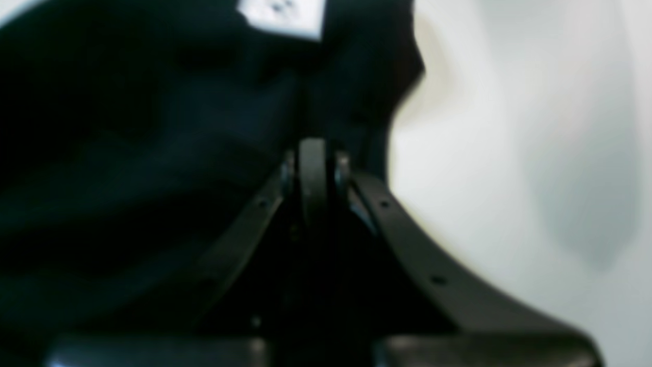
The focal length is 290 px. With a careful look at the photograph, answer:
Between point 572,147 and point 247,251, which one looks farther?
point 572,147

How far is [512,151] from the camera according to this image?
0.150 metres

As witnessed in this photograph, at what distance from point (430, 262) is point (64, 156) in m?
0.161

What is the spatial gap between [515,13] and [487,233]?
135 mm

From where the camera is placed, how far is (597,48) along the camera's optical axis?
16.7 centimetres

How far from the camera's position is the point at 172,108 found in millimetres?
137

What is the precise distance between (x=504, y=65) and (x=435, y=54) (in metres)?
0.040

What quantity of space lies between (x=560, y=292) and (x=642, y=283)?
1.77 inches

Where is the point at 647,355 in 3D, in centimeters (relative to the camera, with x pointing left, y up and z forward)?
(-15.2, -8.1, 13.2)

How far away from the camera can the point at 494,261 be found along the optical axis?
0.448ft

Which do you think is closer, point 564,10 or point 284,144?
point 284,144

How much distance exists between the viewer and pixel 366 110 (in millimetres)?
137

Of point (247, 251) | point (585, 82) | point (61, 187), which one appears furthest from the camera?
point (585, 82)

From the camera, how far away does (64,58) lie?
0.135 meters

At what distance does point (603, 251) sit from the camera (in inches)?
5.55

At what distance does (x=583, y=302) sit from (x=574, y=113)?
3.89 inches

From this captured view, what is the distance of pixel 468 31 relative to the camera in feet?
0.539

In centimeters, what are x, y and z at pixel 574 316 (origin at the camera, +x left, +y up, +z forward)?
(-11.7, -6.3, 13.3)

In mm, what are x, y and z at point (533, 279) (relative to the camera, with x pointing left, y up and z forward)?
(-99, -46, 136)

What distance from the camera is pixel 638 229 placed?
14.4 cm

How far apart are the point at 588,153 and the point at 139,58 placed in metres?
0.238

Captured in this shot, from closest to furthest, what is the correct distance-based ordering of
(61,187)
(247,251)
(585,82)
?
1. (247,251)
2. (61,187)
3. (585,82)

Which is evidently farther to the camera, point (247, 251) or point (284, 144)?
point (284, 144)
